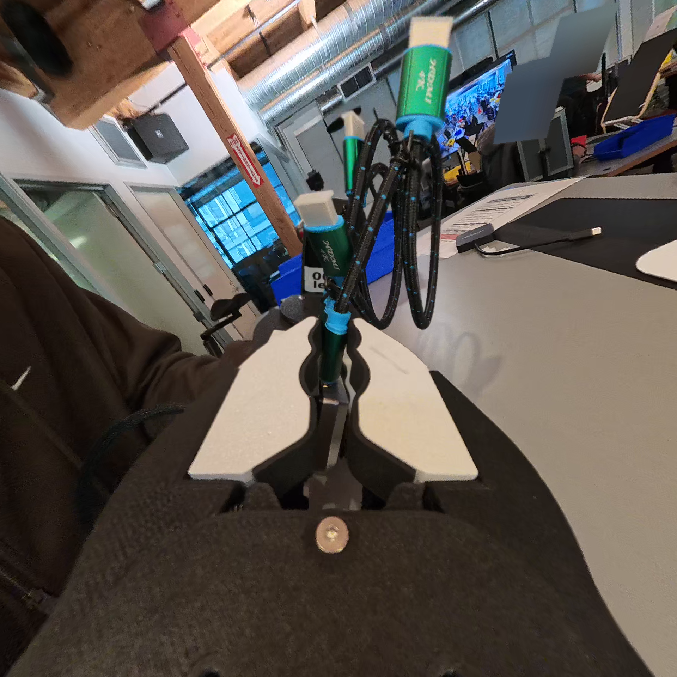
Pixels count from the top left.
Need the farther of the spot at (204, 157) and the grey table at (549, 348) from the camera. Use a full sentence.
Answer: Checking the spot at (204, 157) against the grey table at (549, 348), the farther from the camera turns out to be the spot at (204, 157).
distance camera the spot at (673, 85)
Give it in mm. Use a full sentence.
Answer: The spot at (673, 85) appears at a camera distance of 3110 millimetres.
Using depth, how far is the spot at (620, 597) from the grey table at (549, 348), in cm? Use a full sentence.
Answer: The Euclidean distance from the spot at (620, 597) to the grey table at (549, 348) measures 16.1 centimetres.
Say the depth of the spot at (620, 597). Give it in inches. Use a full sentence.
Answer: The distance between the lens and the spot at (620, 597) is 4.4 inches.
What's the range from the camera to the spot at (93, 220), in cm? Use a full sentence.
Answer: Relative to the camera, the spot at (93, 220) sits at a depth of 269.6 centimetres.
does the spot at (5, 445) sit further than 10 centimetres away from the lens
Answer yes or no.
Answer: yes
